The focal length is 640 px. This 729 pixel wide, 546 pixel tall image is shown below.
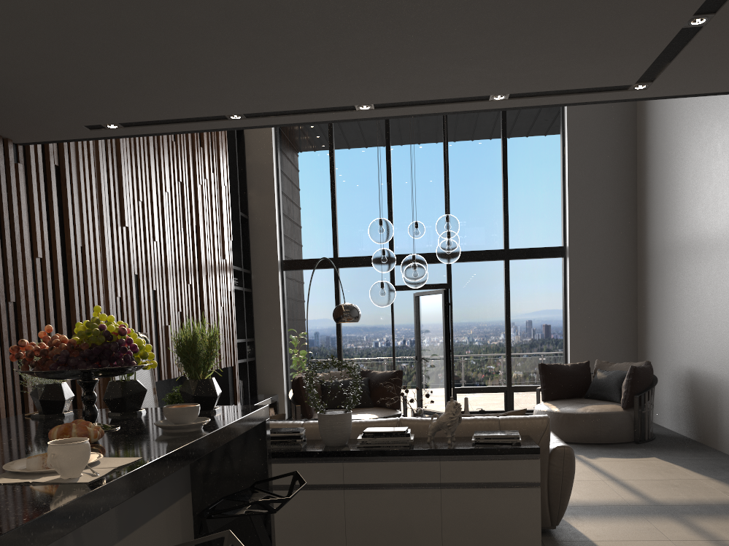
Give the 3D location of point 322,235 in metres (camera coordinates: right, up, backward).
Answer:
(-0.65, 0.56, -10.08)

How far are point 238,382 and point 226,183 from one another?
254cm

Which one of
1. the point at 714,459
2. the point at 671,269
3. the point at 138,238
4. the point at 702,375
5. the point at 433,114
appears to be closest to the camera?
the point at 433,114

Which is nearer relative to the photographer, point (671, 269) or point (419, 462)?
point (419, 462)

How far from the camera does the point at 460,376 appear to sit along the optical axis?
9.68 meters

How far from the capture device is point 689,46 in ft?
10.2

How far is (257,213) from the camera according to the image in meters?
9.93

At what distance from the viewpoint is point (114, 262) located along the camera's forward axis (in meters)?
5.24

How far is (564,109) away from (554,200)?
127 centimetres

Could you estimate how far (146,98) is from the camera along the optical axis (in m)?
3.49

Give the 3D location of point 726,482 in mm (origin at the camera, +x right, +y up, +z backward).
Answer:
(3080, -1763, -5225)

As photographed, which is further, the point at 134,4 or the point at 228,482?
the point at 134,4

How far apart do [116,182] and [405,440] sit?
130 inches

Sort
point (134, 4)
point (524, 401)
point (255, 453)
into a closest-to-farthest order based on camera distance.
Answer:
1. point (255, 453)
2. point (134, 4)
3. point (524, 401)

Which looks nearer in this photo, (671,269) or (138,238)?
(138,238)

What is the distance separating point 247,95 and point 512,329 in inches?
276

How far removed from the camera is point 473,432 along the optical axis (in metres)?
4.01

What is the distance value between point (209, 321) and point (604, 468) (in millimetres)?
4510

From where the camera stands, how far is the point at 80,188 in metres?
4.82

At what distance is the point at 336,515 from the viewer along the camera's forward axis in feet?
12.0

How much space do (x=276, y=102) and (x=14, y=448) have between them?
2.50 meters

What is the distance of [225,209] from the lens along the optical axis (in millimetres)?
8290

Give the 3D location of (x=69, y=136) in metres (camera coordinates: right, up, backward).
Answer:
(-1.79, 0.81, -4.05)
